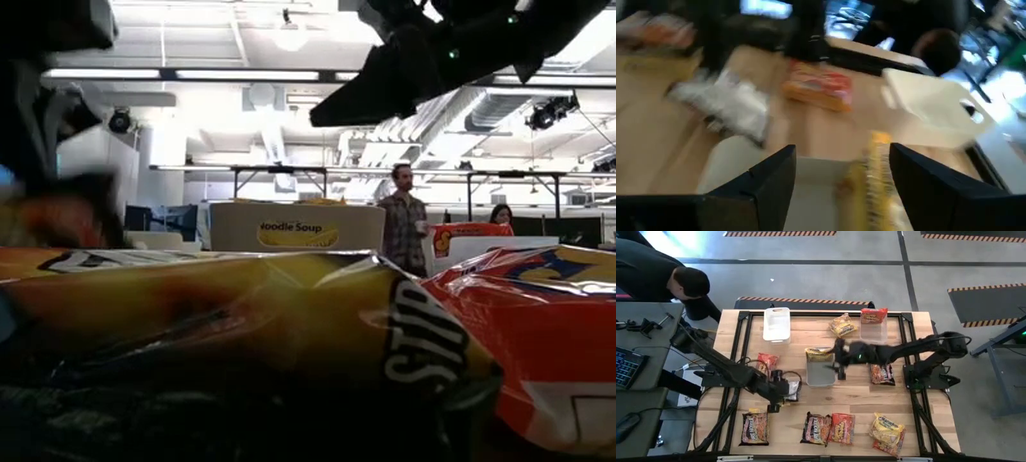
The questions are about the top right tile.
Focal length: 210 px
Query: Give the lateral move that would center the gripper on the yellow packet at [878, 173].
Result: Right 3.9 cm.
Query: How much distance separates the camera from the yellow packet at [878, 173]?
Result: 19.6 cm.
